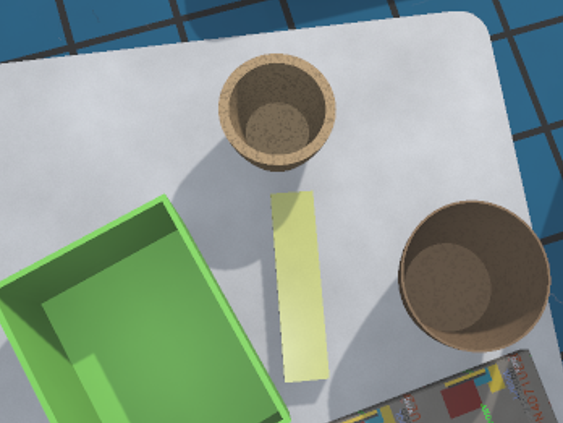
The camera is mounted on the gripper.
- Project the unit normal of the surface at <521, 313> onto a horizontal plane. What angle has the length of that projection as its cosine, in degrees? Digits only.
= 9
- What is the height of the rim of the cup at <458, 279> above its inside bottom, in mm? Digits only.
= 49
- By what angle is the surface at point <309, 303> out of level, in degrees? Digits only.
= 0
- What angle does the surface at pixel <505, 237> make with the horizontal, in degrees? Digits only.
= 80
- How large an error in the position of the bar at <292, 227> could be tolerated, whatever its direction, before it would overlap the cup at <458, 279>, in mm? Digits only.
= 36
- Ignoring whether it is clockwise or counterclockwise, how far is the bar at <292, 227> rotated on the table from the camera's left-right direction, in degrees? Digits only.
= 86
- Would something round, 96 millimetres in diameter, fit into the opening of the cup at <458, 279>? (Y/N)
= N.
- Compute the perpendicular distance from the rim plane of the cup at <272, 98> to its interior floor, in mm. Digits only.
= 34
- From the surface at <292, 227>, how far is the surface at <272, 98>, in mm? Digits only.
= 64
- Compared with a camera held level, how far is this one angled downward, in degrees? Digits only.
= 78
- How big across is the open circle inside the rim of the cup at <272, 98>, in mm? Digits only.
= 43
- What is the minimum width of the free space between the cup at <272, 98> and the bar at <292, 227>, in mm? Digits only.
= 10
